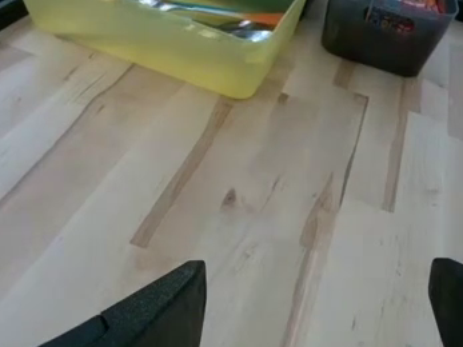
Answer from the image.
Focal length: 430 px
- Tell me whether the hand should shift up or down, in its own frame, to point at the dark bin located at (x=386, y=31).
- up
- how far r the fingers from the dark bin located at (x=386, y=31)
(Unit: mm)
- about 425mm
